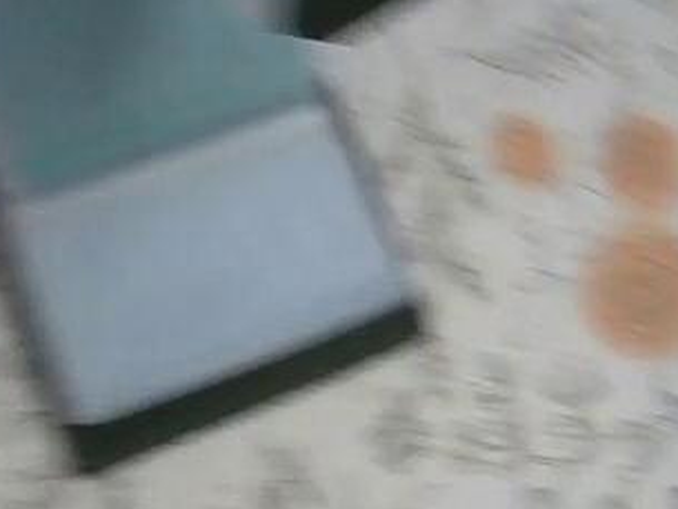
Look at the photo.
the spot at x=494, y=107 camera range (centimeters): 29
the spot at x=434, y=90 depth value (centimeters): 29
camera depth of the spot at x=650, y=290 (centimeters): 29
